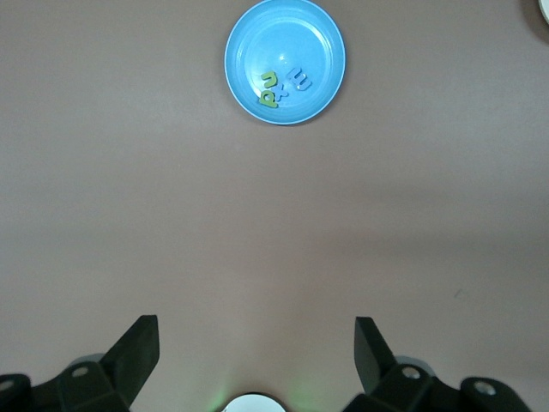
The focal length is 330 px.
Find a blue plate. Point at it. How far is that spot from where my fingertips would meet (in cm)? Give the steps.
Where the fingertips would meet: at (256, 335), depth: about 16.4 cm
Blue plate: at (285, 51), depth: about 55.7 cm
Ahead = object depth - fingertip depth = 55.7 - 16.4 = 39.3 cm
Right of the fingertips: about 2.4 cm
Down from the fingertips: about -32.7 cm
Total distance = sqrt(ahead^2 + right^2 + down^2) = sqrt(39.3^2 + 2.4^2 + (-32.7)^2) = 51.2 cm
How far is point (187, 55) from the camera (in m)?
0.572
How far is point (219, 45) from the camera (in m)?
0.566
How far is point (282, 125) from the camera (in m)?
0.585
